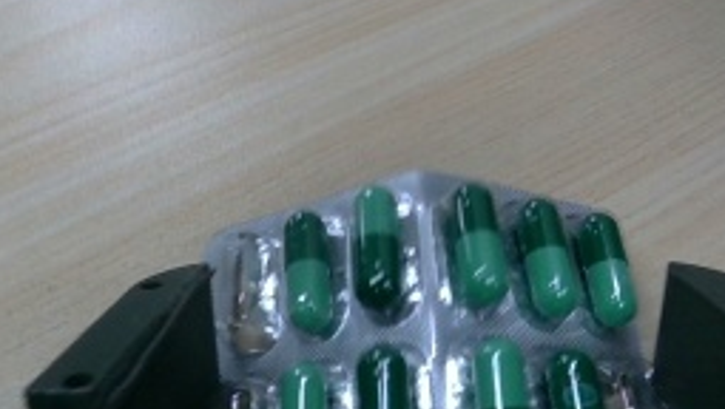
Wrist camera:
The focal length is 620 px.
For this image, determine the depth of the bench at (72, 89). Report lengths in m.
0.15m
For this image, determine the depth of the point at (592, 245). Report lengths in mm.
96mm
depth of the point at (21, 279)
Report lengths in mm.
123mm
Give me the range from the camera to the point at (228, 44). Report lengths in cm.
16cm
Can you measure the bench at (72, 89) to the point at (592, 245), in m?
0.12m
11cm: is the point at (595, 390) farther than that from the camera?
no
